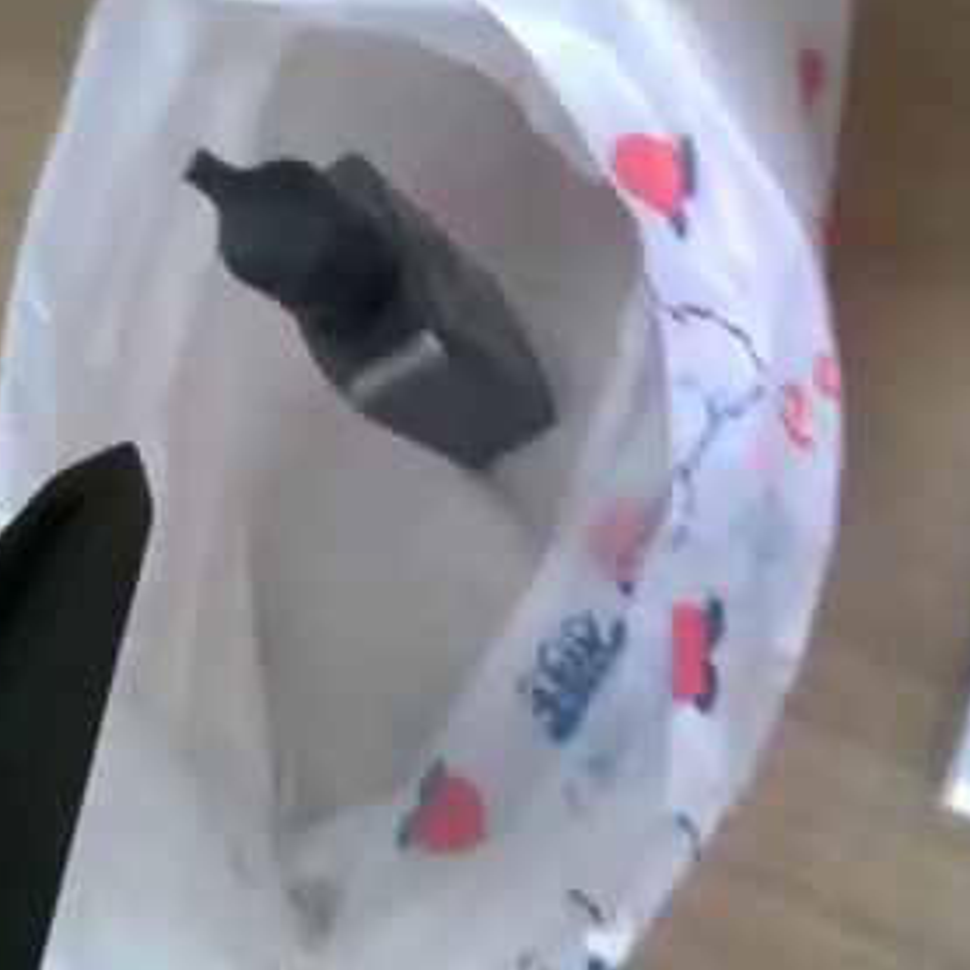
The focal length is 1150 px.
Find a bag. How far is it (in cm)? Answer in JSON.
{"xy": [453, 674], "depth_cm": 37.1}
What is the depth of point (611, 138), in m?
0.280
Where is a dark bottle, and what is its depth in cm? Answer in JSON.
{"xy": [407, 323], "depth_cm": 28.6}
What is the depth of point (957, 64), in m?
0.350
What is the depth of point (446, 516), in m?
0.382
